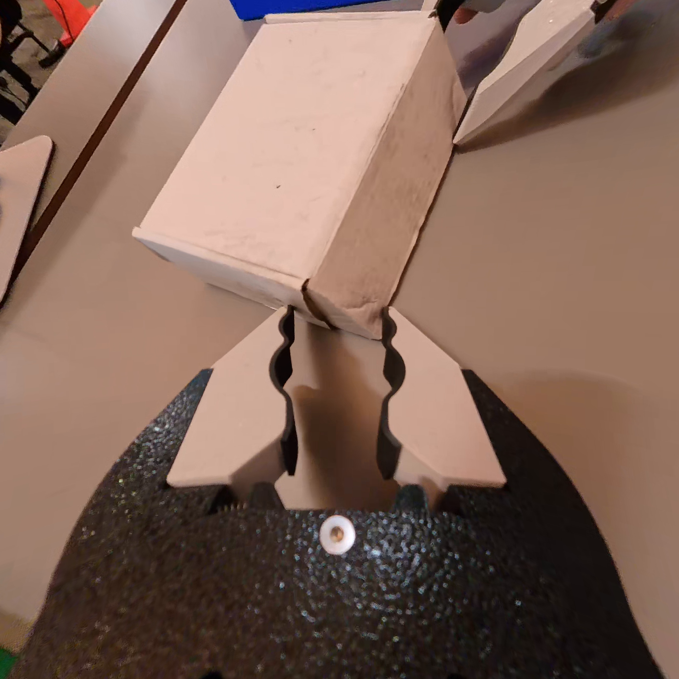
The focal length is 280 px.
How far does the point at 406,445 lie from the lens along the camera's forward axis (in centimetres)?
7.0

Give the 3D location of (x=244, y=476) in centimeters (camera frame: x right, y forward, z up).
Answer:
(-2.1, 6.4, -3.1)

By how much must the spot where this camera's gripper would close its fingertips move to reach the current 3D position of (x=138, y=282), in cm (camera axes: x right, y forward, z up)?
(-15.1, 6.1, 2.8)

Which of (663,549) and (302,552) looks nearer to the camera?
(302,552)

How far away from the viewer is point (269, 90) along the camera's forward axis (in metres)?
0.15

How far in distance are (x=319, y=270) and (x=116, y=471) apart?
0.09 meters

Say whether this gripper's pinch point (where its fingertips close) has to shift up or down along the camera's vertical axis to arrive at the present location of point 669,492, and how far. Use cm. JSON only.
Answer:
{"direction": "down", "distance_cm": 7.2}

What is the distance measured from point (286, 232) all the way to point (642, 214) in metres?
0.17

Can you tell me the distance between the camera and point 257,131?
0.476 feet

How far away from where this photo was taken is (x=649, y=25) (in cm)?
16.5

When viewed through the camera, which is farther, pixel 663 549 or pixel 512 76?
pixel 512 76

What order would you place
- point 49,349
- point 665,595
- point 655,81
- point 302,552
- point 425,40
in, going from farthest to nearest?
point 49,349 > point 655,81 > point 425,40 > point 665,595 > point 302,552

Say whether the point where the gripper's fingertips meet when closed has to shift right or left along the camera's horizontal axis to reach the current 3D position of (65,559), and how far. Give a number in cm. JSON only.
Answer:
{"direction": "left", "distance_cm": 4.8}

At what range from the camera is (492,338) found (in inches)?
5.46

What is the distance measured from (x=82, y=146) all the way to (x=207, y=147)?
0.26 metres

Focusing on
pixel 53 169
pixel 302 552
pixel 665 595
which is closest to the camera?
pixel 302 552

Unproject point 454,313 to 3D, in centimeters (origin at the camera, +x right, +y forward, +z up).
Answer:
(6.0, 14.7, 1.3)

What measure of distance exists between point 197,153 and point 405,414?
171mm

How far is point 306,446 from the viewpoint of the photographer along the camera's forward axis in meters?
0.15

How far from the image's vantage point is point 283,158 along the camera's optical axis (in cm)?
13.5

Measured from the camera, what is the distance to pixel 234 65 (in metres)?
0.26

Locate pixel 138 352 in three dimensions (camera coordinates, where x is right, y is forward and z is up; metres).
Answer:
(-0.137, 0.194, -0.009)

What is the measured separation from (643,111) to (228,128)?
0.22 m

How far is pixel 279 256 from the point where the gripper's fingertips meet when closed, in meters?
0.05

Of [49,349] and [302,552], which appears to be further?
[49,349]

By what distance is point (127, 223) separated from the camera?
238mm

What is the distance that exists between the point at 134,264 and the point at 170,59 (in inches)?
9.78
